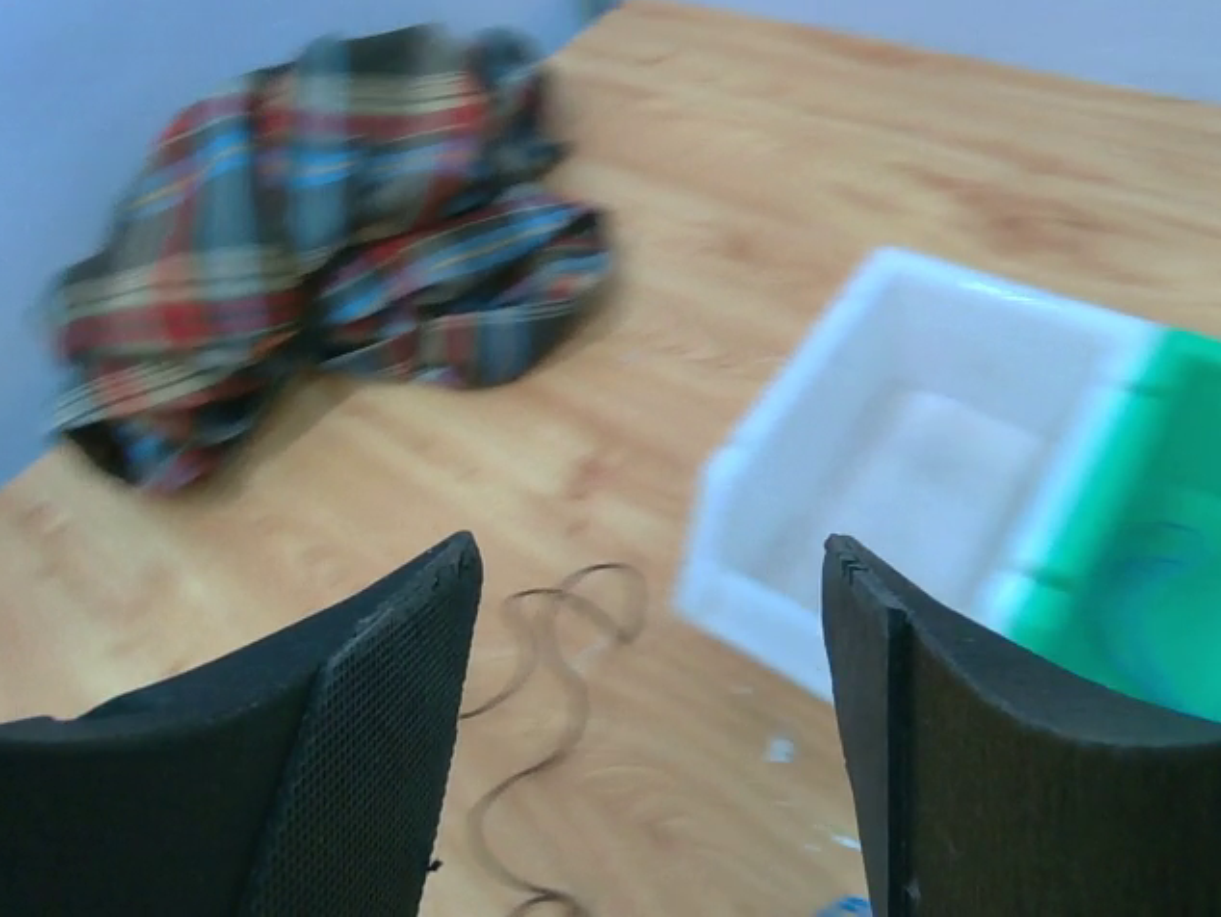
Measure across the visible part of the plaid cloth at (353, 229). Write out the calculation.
Physical size ≈ 31.7 cm
Edges: (51, 328), (553, 165)
Size in the image = √((553 − 51)² + (328 − 165)²) = 528 px
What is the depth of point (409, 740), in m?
0.11
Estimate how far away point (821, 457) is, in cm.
38.4
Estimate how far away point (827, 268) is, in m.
0.48
